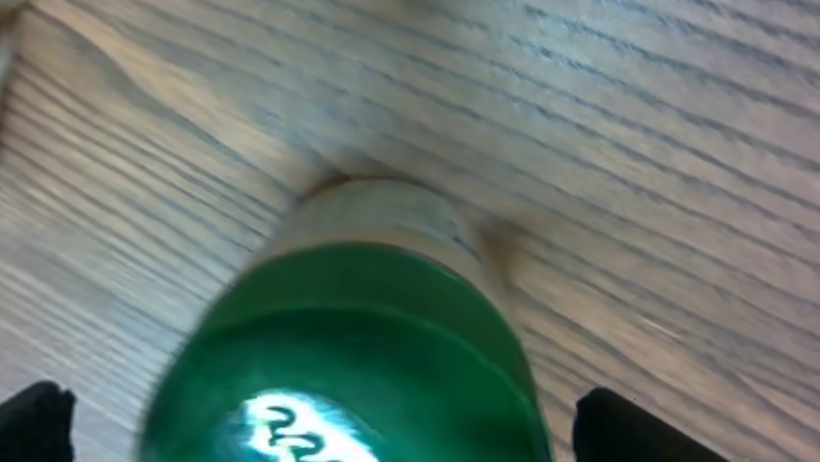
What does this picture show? A close view from above of a rounded object with a shiny green top and a paler lower part, on a wood-grain surface, with dark gripper tips at the lower edges.
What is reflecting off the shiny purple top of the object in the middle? The top is green, not purple, and it has a bright white glare on it.
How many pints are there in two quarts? Four pints
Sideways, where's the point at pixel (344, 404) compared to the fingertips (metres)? 0.001 m to the right
